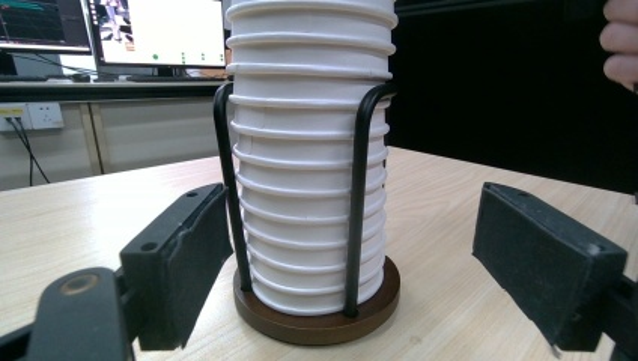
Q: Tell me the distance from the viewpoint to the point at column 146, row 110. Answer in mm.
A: 1333 millimetres
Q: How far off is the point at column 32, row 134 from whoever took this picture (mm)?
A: 1130 millimetres
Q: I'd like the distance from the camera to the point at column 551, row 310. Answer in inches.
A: 2.8 inches
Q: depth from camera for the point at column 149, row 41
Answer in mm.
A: 1547 millimetres
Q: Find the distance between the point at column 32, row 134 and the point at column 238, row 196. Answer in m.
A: 1.352 metres
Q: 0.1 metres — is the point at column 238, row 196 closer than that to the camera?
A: no
